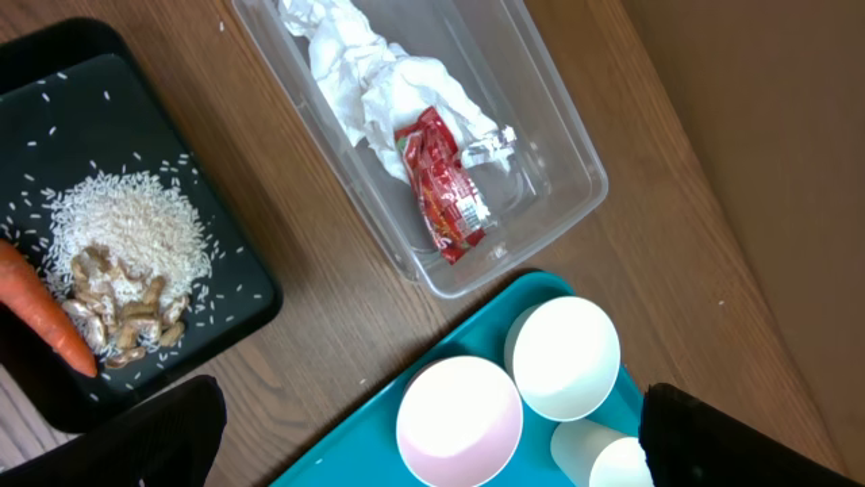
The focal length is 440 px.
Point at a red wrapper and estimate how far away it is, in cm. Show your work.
Location: (443, 183)
Endpoints: (413, 123), (470, 246)
Apparent span = √((470 - 413)² + (246 - 123)²) = 136 px
Actual span ≈ 12.5 cm
Depth = focal length × actual span / apparent span = 440 × 12.5 / 136 = 40.4 cm
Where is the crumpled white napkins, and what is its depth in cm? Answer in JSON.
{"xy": [360, 68], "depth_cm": 37.3}
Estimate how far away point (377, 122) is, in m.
0.378
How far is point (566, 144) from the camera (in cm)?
38.5
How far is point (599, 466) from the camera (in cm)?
39.3
